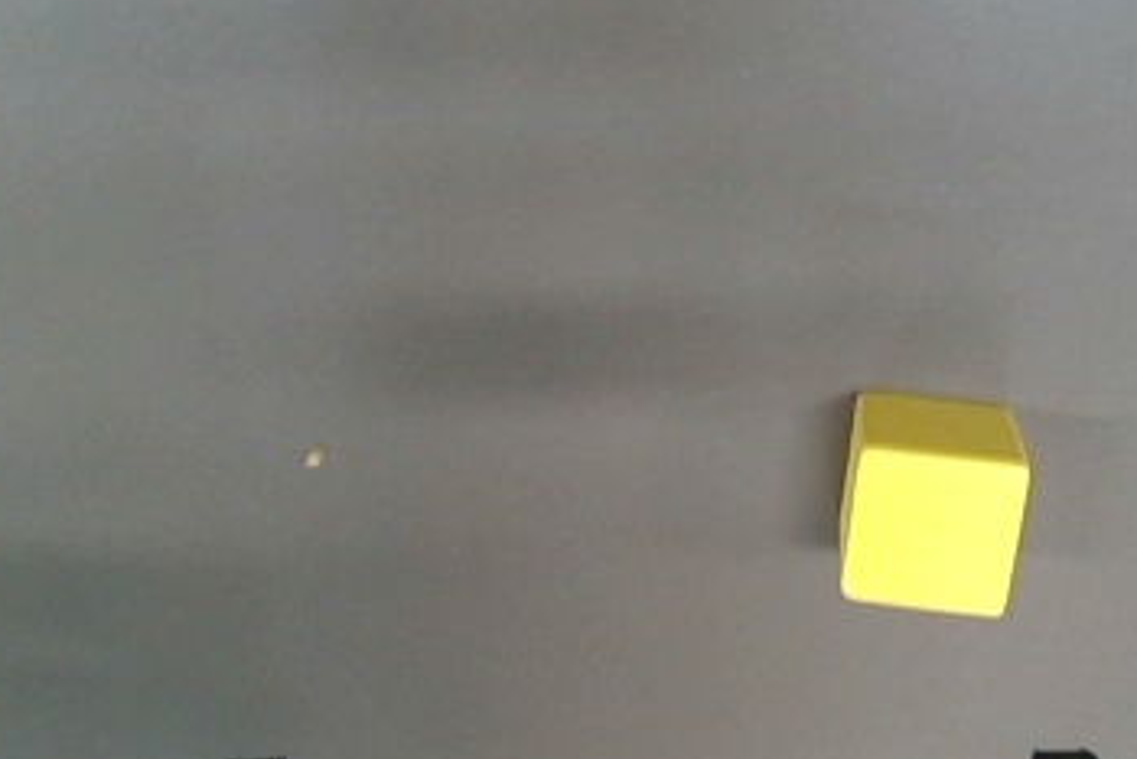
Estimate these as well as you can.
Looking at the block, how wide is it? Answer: 5.3 cm
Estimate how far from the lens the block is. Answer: 37.1 cm
